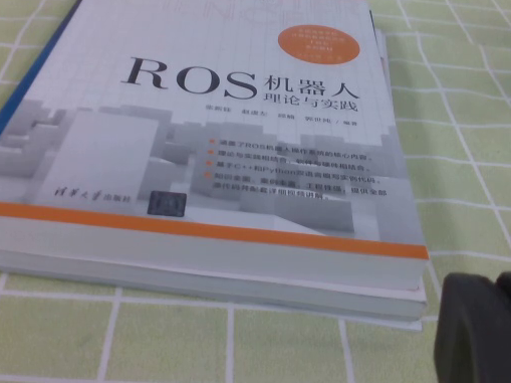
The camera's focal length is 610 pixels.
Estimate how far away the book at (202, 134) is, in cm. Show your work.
Actual size ≈ 21.3 cm
Endpoints: (2, 108), (405, 162)
Apparent size = √((405 - 2)² + (162 - 108)²) = 407 px
Distance = focal length · actual size / apparent size = 610 · 21.3 / 407 = 31.9 cm
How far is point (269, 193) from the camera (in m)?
0.278
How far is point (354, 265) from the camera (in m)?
0.258
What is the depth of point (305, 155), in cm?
30.1
